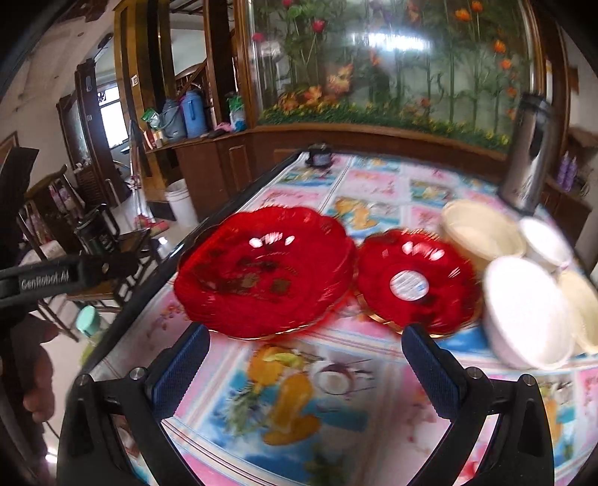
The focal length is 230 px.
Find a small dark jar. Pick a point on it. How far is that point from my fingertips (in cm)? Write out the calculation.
Where the fingertips would meet: pixel (306, 320), depth ~ 12.9 cm
Small dark jar: pixel (318, 155), depth ~ 53.2 cm
Ahead = object depth - fingertip depth = 53.2 - 12.9 = 40.3 cm
Right of the fingertips ~ 3.2 cm
Down from the fingertips ~ -29.0 cm
Total distance = sqrt(ahead**2 + right**2 + down**2) = sqrt(40.3**2 + 3.2**2 + (-29.0)**2) = 49.8 cm
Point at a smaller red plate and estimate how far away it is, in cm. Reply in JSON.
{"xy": [415, 280], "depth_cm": 25.7}
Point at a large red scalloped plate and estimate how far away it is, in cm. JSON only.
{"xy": [261, 272], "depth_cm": 28.9}
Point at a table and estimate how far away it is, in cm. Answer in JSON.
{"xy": [373, 183], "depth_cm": 47.2}
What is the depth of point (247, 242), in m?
0.319
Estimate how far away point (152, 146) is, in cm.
144.3
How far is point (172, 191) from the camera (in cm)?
172.7
